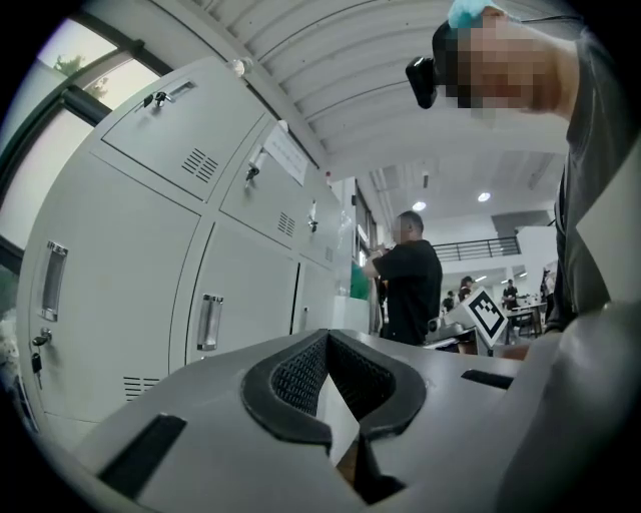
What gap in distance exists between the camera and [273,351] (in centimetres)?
7.3

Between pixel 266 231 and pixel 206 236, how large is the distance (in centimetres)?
17.0

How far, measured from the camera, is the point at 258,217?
1.303ft

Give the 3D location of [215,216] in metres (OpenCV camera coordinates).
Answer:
(-0.248, -0.088, 0.290)

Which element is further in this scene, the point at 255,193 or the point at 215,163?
the point at 255,193

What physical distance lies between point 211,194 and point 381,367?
0.413m

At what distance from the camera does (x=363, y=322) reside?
80.8 centimetres

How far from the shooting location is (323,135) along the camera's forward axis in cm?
136.3

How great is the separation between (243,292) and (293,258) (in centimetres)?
21.2

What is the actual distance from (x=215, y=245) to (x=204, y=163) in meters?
0.205

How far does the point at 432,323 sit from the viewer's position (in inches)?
7.66

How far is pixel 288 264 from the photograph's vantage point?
1.537 ft

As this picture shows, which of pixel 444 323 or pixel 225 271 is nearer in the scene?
pixel 444 323

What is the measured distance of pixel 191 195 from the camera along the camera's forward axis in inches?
9.60

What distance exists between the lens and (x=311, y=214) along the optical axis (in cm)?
64.2

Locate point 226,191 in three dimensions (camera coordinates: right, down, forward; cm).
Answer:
(-24.6, -15.9, 31.9)

